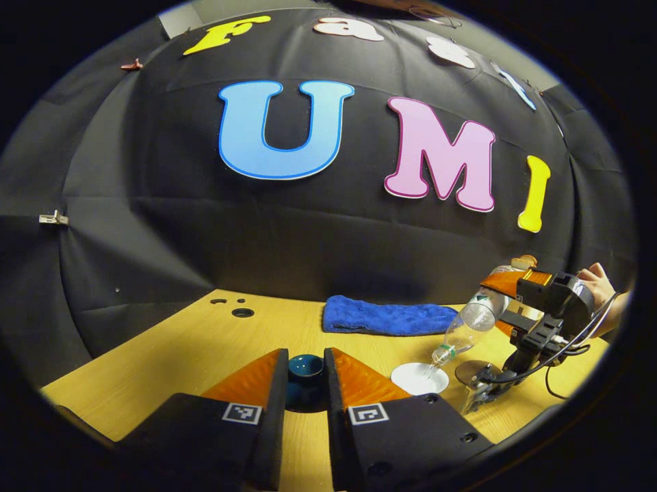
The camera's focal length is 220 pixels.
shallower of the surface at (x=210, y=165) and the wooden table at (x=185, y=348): wooden table at (x=185, y=348)
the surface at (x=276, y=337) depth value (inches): 14
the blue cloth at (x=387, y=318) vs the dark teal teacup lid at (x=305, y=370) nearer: dark teal teacup lid
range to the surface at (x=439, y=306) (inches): 19
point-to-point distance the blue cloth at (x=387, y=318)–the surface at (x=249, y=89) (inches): 27
